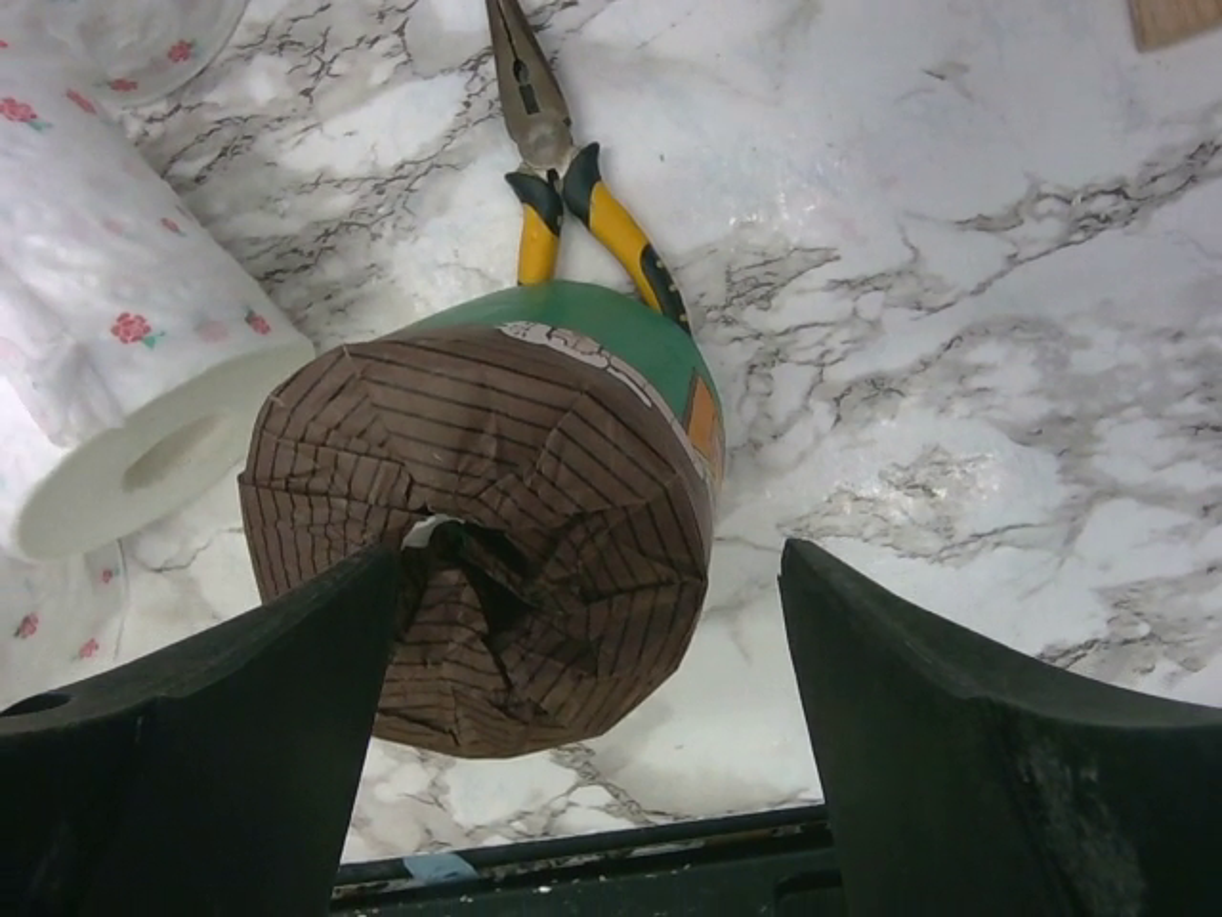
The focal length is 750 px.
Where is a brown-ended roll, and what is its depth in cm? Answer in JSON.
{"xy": [554, 602], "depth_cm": 16.9}
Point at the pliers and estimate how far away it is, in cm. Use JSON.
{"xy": [558, 176], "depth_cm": 25.7}
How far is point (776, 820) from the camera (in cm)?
30.1
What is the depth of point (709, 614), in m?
0.29
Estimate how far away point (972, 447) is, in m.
0.27
